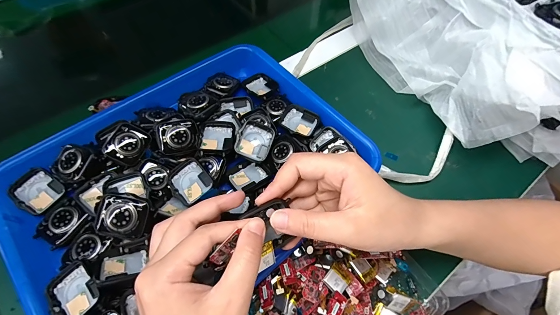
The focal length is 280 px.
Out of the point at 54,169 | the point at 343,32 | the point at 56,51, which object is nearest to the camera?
the point at 54,169

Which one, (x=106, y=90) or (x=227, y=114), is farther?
(x=106, y=90)

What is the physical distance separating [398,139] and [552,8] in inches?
7.53

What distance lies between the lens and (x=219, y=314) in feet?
0.511

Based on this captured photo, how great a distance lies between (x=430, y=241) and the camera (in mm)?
206

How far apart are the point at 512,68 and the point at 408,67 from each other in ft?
0.342

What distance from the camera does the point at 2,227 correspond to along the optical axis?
23.9 cm

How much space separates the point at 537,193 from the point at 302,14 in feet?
3.392

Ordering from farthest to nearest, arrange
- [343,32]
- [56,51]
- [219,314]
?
[56,51]
[343,32]
[219,314]

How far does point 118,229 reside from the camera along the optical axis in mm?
229

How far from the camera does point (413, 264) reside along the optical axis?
0.868 feet

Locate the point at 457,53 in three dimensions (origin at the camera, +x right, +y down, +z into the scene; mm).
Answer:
(215, -126, 334)

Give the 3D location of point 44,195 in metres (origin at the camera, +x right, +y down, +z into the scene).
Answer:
(-0.232, 0.038, 0.272)

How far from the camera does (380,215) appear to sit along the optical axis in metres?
0.194

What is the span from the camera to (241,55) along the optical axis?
36.3cm

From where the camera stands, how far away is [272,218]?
197mm

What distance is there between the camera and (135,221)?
0.234m

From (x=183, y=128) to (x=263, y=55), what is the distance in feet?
0.485

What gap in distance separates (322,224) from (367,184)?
44mm

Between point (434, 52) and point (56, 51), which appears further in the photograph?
point (56, 51)

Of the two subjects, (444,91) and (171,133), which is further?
(444,91)

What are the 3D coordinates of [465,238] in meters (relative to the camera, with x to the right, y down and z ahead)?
(0.143, 0.063, 0.213)
